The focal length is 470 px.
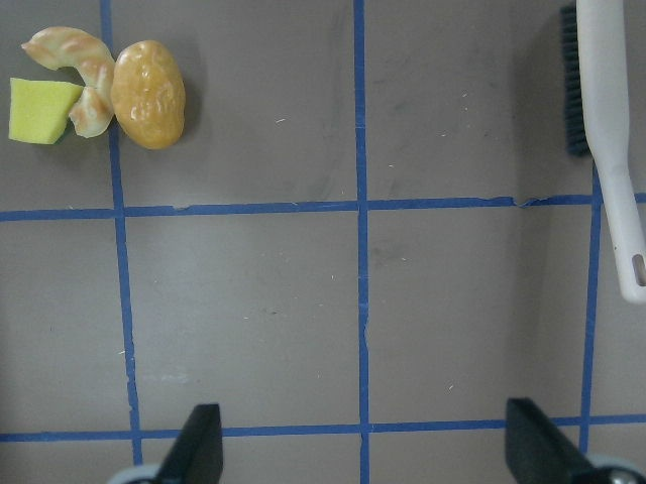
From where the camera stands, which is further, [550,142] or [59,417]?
[59,417]

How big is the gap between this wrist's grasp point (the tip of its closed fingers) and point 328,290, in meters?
0.322

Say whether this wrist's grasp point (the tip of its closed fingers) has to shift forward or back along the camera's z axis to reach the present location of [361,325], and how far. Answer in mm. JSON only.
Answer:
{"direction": "forward", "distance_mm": 327}

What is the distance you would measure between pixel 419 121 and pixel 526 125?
0.347 feet

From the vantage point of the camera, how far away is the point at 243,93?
17.92 inches

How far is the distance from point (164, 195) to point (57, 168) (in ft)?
0.356

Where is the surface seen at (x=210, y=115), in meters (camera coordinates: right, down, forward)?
(-0.111, -0.126, 0.458)

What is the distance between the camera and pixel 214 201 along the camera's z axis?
469 mm

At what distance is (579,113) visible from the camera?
460 mm

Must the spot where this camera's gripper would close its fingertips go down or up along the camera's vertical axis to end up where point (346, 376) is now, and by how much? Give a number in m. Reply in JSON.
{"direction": "down", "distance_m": 0.083}

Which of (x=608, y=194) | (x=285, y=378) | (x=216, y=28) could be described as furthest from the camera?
(x=285, y=378)

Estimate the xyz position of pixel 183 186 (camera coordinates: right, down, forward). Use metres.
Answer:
(-0.140, -0.058, 0.467)

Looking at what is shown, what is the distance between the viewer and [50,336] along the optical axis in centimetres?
48.6

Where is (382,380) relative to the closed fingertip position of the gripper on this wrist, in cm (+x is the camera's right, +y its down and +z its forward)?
(4.9, 8.7, 33.5)

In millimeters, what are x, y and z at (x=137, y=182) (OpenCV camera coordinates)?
(-185, -61, 466)

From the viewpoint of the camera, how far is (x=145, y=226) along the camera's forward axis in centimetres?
47.2

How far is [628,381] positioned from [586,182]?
220mm

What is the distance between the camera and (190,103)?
45.7cm

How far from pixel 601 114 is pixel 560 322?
0.692 feet

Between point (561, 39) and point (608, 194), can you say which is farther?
point (561, 39)

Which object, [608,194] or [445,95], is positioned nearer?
[608,194]

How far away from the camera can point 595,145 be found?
1.364ft

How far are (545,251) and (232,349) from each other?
33.8 cm

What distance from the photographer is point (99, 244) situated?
0.473 metres

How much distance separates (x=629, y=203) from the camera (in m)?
0.403

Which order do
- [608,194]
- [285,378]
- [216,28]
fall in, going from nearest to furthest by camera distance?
[608,194] → [216,28] → [285,378]

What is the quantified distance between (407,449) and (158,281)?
31.8cm
